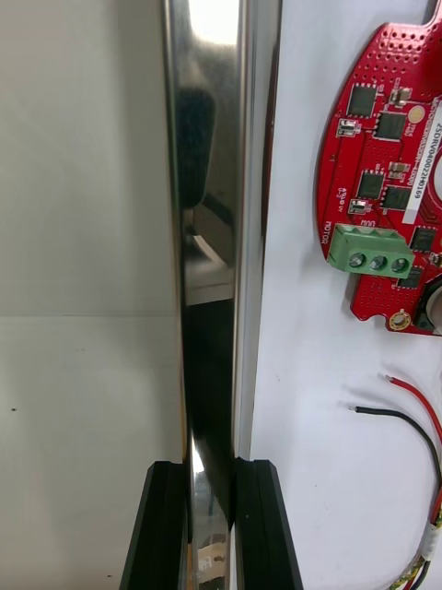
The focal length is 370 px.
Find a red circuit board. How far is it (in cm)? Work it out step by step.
Pixel: (386, 185)
Endpoints: (378, 28), (378, 315)
Apparent span = 315 - 28 = 287 px
Actual span ≈ 7.7 cm
Depth = focal length · actual span / apparent span = 370 · 7.7 / 287 = 9.9 cm
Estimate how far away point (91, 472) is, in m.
0.134
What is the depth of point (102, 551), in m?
0.156
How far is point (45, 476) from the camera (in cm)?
13.3
